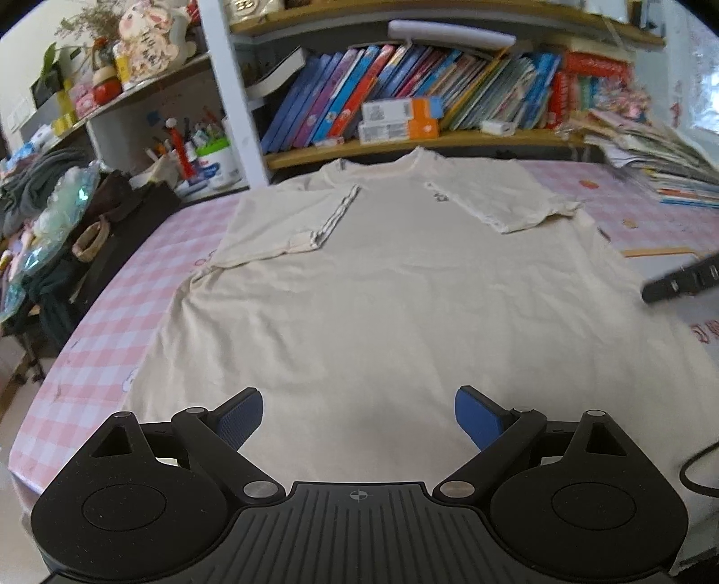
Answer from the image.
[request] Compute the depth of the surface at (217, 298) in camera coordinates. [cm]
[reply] 32.8 centimetres.
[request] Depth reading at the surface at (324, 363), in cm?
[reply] 24.4 centimetres.
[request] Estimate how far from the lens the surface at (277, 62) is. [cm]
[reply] 63.1 centimetres.
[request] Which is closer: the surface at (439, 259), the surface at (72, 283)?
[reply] The surface at (439, 259).
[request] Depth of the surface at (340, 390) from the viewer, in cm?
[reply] 22.3 centimetres.
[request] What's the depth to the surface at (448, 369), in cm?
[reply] 22.1 centimetres.
